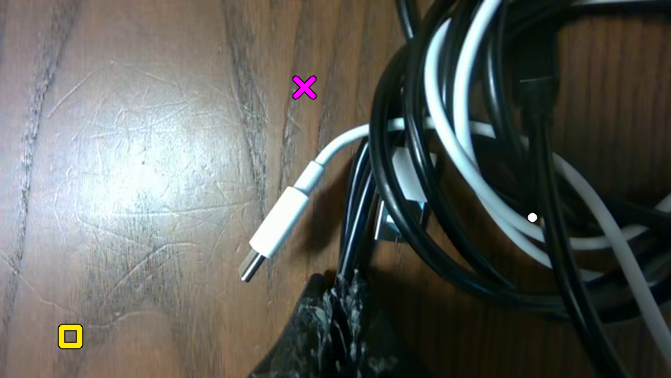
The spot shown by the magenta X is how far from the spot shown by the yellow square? 0.105 meters
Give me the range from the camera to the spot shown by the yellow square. 0.105 meters
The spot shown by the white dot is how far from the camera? 0.082 meters
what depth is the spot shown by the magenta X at 0.096 meters
